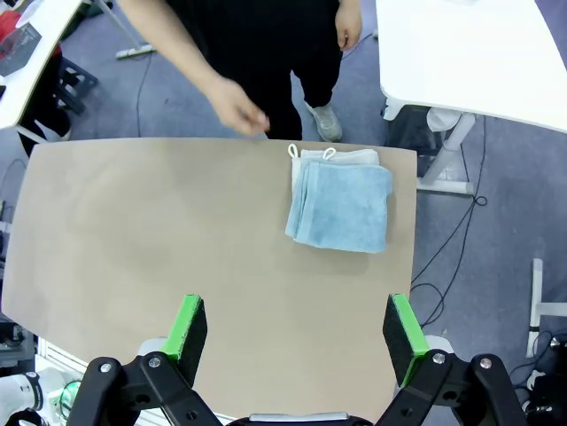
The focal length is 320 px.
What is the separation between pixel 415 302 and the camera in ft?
4.539

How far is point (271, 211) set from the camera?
2.150 ft

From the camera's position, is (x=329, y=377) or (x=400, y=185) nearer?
(x=329, y=377)

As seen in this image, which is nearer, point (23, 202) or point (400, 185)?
point (400, 185)

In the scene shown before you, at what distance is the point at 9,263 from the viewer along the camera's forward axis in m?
0.780

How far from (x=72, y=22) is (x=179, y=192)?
10.663 ft

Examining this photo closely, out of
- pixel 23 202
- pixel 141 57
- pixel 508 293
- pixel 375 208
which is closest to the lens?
pixel 375 208

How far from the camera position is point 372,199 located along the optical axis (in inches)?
21.75

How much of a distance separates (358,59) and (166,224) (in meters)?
1.577

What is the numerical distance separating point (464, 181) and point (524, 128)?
23.03 inches

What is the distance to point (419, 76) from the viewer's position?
675 mm

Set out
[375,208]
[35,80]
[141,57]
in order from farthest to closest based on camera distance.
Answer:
[141,57]
[35,80]
[375,208]

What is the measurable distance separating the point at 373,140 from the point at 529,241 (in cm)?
100.0

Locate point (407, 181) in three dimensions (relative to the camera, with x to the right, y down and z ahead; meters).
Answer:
(0.250, -0.080, 0.622)

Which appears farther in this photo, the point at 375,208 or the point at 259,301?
the point at 259,301

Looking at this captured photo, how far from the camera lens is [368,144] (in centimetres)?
158.8

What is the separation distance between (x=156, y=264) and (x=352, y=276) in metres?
0.424

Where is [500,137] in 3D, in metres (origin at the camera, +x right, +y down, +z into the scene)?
(1.195, -0.465, 1.463)

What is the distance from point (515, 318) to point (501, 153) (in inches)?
34.24

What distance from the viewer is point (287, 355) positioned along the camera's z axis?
585 mm

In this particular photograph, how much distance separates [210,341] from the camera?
616 mm

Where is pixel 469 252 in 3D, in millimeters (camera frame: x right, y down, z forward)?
(892, 154, 1380)

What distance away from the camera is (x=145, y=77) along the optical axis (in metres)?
1.995
